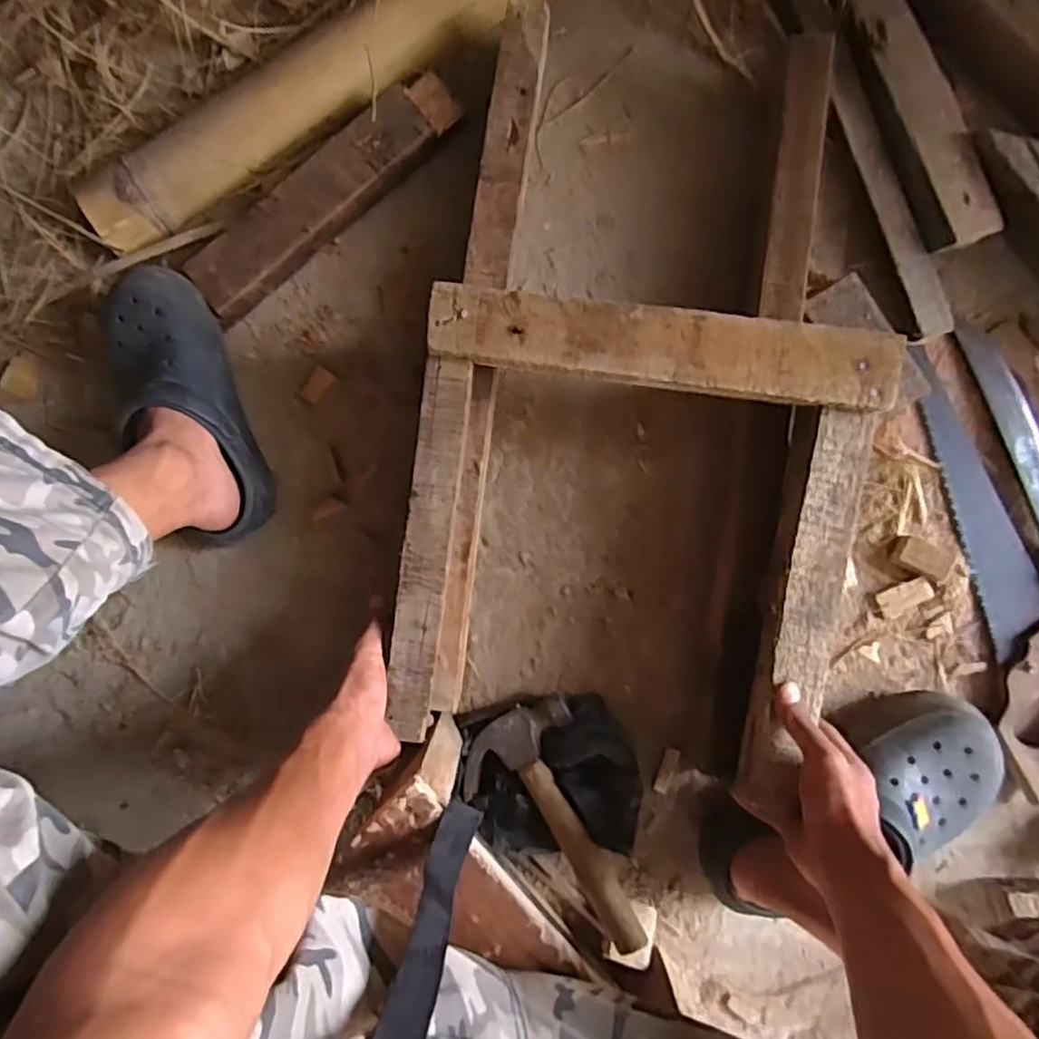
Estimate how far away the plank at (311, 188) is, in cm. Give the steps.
Edges: (204, 298), (447, 89)
Actual size ≈ 32.4 cm
Apparent size = √((447 - 204)² + (298 - 89)²) = 321 px
Focal length ≈ 680 px
Depth = focal length · actual size / apparent size = 680 · 32.4 / 321 = 68.6 cm
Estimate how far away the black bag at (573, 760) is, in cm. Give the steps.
Edges: (453, 792), (643, 792)
Actual size ≈ 17.7 cm
Apparent size = 643 - 453 = 190 px
Depth = focal length · actual size / apparent size = 680 · 17.7 / 190 = 63.3 cm
